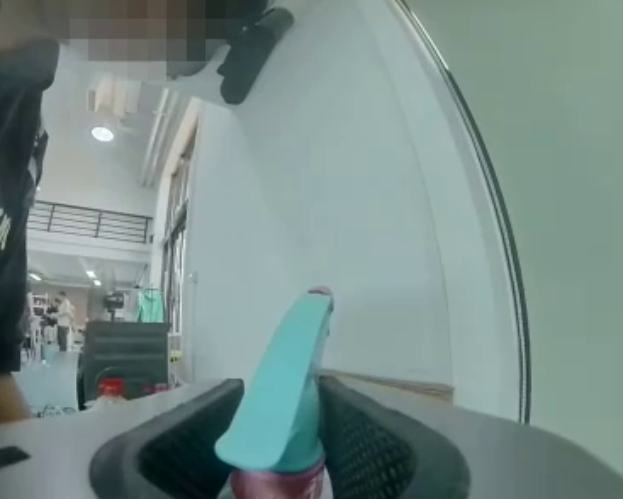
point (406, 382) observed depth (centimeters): 55.1
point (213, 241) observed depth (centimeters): 156.4
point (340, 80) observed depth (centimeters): 87.3
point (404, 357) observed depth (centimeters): 57.6
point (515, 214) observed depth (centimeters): 55.6
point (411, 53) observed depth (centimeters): 60.8
